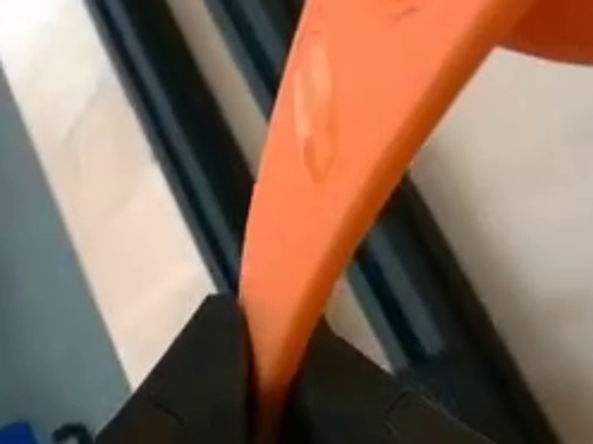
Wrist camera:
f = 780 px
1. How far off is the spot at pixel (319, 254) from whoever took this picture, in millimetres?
Around 77 millimetres
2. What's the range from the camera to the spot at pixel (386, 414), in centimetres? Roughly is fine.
Around 7 centimetres
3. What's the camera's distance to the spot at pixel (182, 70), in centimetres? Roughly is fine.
Around 25 centimetres
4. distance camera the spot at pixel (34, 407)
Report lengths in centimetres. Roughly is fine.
Around 248 centimetres
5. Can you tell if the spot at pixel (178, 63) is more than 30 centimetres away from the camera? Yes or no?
No
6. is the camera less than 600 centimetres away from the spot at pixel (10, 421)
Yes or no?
Yes
